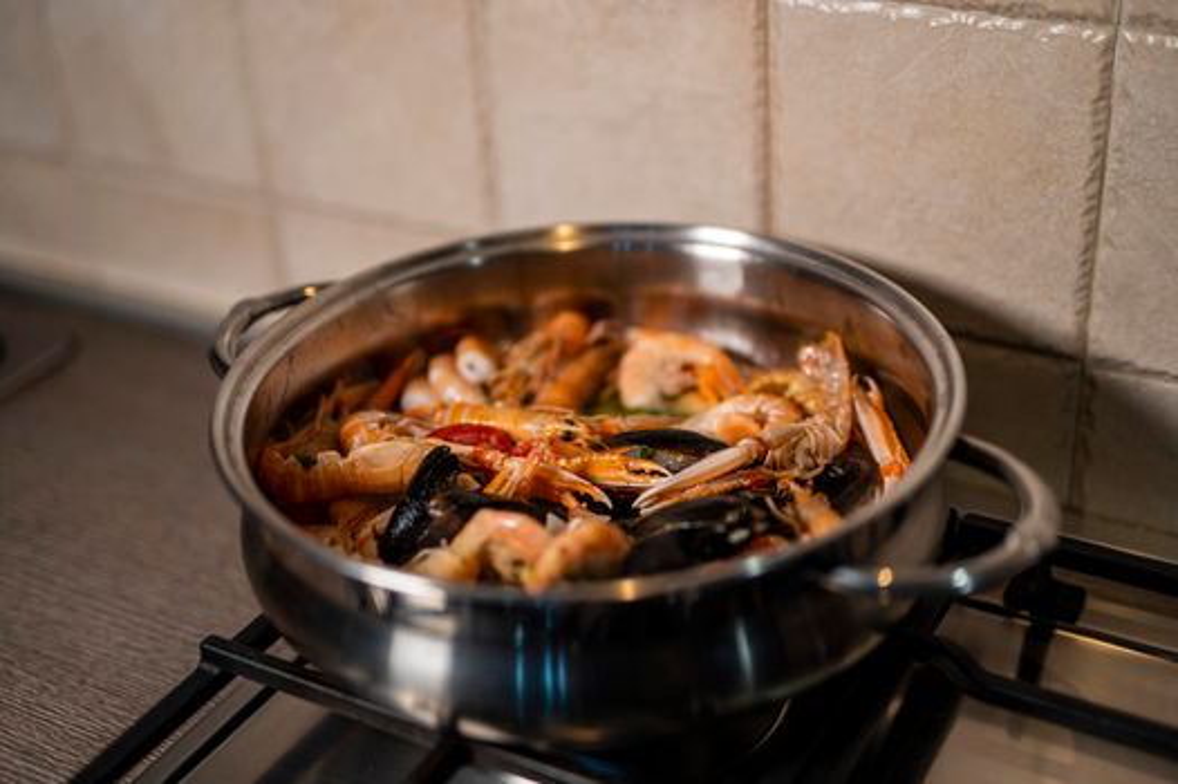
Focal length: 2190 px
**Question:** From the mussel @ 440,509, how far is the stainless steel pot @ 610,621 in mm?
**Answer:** Around 120 mm.

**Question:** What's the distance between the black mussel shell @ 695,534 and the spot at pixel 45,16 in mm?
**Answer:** Around 579 mm, point to point.

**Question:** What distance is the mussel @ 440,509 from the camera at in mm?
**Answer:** Maybe 840 mm.

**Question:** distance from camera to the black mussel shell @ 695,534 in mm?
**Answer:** Somewhere near 803 mm.

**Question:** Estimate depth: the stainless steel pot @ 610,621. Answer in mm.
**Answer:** Close to 744 mm.

